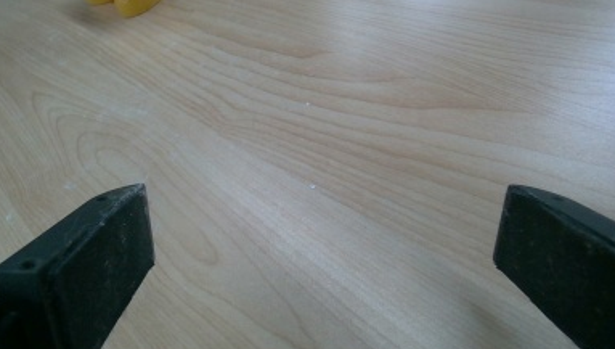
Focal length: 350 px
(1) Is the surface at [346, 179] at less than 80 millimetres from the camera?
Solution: no
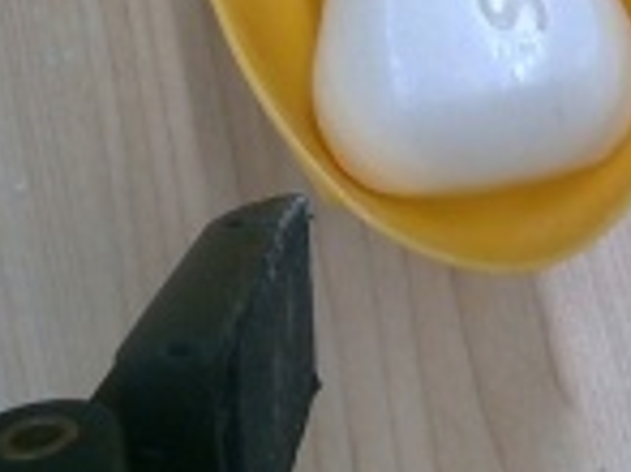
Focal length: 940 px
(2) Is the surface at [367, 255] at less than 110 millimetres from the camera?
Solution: no
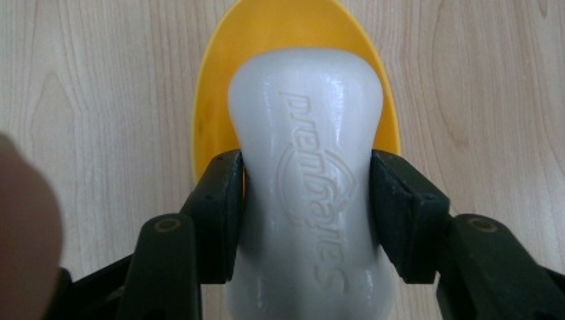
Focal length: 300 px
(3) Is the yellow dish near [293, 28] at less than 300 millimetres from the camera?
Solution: yes
